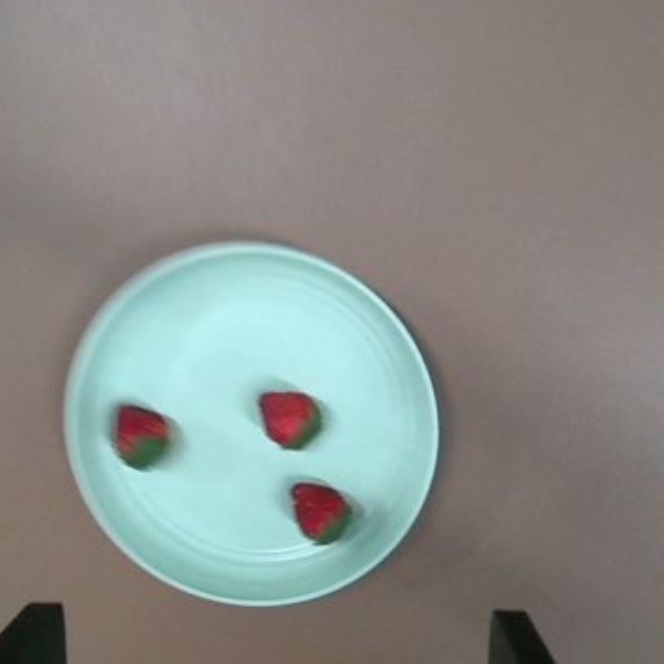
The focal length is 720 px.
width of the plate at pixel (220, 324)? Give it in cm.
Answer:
around 20.0 cm
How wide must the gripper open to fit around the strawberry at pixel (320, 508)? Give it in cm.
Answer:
around 3.6 cm
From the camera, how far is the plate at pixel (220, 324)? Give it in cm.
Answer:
around 39.5 cm
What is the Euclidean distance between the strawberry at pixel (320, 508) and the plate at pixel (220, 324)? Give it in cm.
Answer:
around 11.4 cm
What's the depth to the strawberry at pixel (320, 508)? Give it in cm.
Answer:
around 39.3 cm
